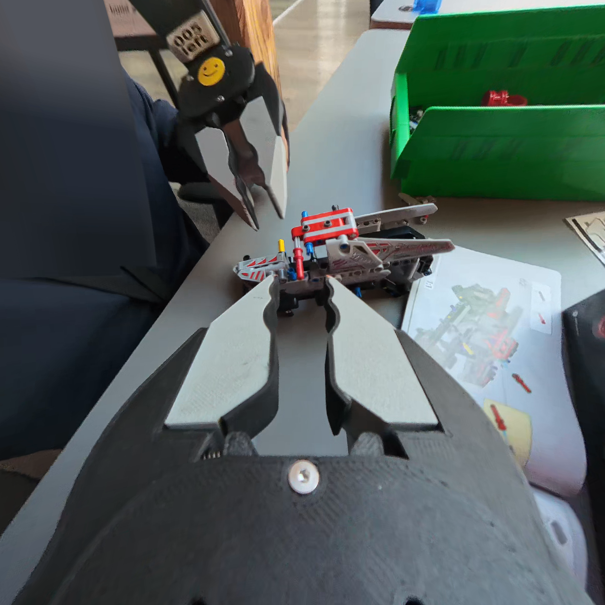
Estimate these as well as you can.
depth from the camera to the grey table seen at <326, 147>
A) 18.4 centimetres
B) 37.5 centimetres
B
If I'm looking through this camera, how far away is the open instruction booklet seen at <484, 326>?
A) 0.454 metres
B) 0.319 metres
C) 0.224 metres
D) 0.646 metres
C
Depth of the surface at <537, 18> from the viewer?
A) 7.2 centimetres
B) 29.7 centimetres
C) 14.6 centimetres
B
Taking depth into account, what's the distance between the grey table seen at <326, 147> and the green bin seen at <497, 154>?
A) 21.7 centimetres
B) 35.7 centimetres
A
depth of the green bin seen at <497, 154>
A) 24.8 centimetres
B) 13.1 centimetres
A
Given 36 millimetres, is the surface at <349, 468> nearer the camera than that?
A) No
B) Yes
A
